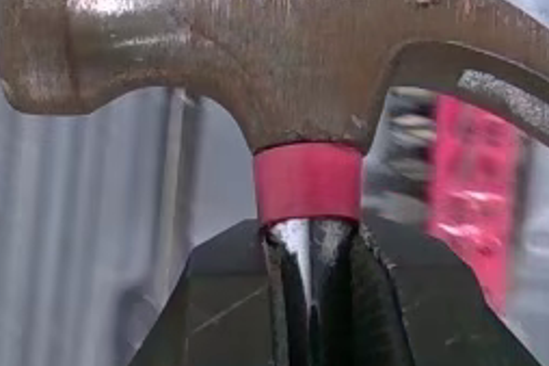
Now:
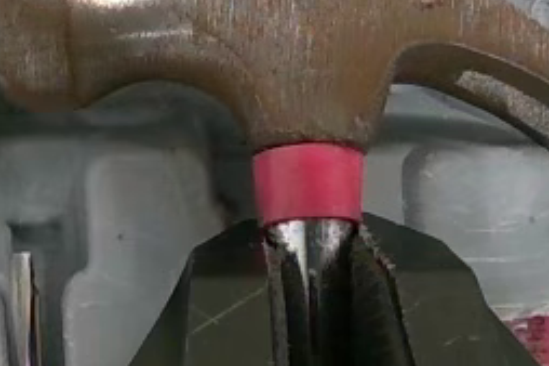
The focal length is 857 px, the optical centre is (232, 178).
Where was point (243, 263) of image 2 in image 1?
on the gripper
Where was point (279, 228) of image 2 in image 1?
on the gripper
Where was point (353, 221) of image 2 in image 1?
on the gripper
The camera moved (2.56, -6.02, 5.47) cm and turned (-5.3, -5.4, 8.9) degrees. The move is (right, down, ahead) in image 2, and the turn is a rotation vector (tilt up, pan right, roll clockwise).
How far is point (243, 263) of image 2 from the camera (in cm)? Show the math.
Same point in image 1: it moves with the camera, so can't triangulate
Estimated depth ≈ 8.6 cm
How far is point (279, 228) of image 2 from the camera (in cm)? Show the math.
Same point in image 1: it moves with the camera, so can't triangulate
Estimated depth ≈ 9.5 cm
